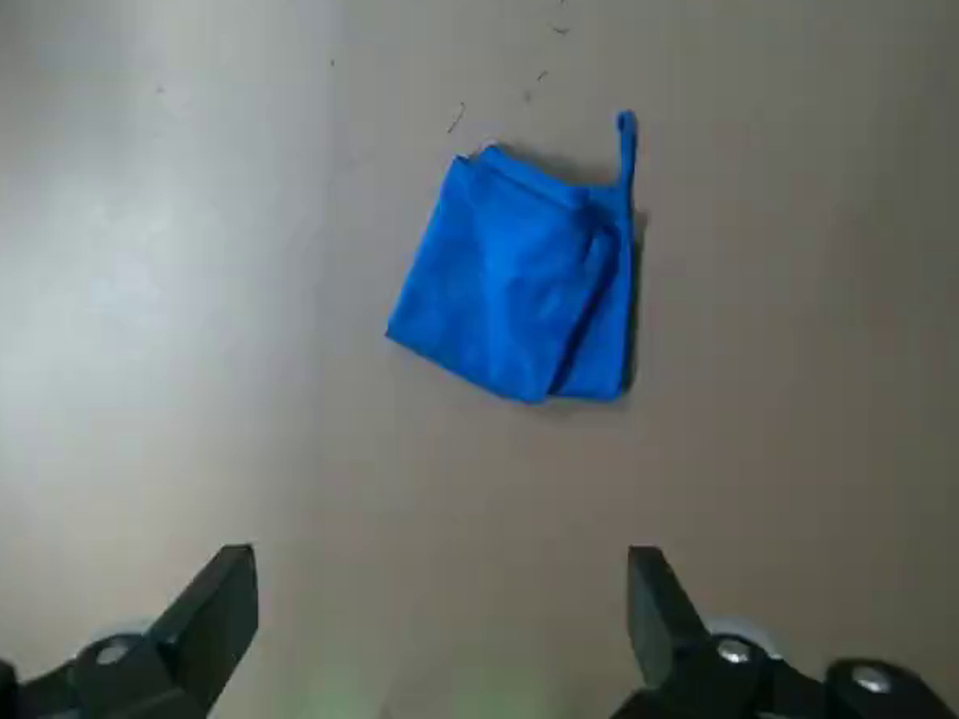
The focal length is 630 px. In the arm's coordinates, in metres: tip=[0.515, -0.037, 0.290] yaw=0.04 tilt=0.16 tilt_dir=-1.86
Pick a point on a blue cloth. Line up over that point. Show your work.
Blue cloth: at (520, 278)
Where the gripper would land: (490, 305)
Offset right in the image ≈ 0.020 m
Offset up in the image ≈ 0.020 m
Image right, in the arm's axes = (cos(yaw), sin(yaw)) = (cos(0.04), sin(0.04)) = (0.999, 0.040)
Image up, in the arm's axes = (-sin(yaw), cos(yaw)) = (-0.040, 0.999)
Move = offset right × image right + offset up × image up = 0.020 × (0.999, 0.040) + 0.020 × (-0.040, 0.999) = (0.019, 0.021) m
New position = tip + move = (0.515, -0.037) + (0.019, 0.021) = (0.534, -0.016) m
Length of the move = √(0.019² + 0.021²) = 0.028 m
Lined up already (within 0.02 m)? 0.028 ≥ 0.02, so no
